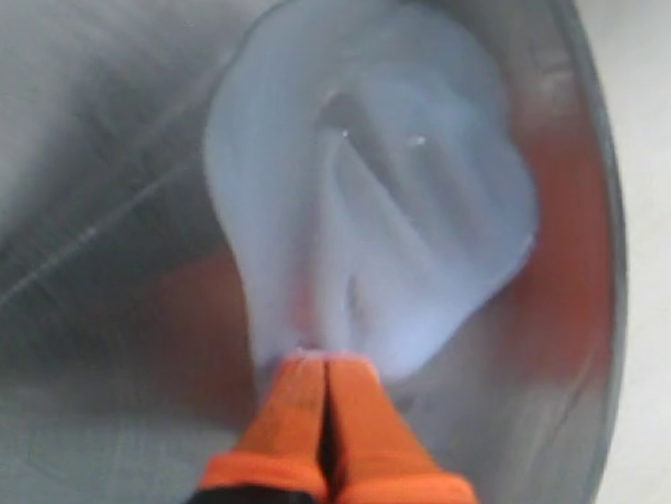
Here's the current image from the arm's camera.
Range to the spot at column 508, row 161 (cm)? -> 12.0 centimeters
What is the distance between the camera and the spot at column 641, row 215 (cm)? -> 13.2 centimeters
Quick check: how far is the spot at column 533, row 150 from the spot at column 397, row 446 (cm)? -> 6.0 centimeters
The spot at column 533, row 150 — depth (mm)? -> 121 millimeters
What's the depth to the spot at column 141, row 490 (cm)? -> 12.1 centimeters
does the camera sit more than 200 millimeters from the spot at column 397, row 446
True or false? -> false
